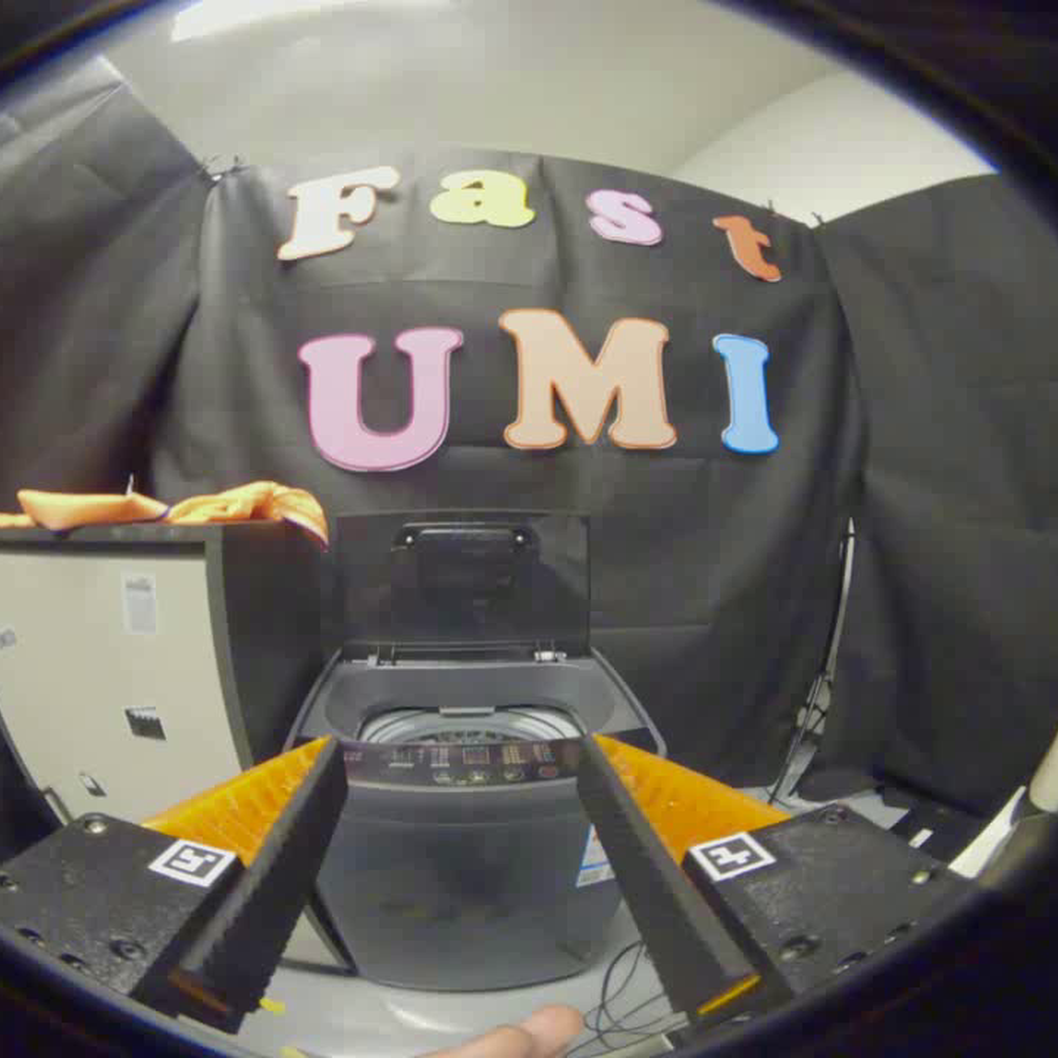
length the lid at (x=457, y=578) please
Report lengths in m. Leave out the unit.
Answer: 0.336
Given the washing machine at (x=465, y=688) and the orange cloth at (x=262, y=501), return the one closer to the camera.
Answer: orange cloth
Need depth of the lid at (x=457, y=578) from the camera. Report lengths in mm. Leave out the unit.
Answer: 634
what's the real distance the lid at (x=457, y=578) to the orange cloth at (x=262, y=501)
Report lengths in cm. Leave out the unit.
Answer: 28.0
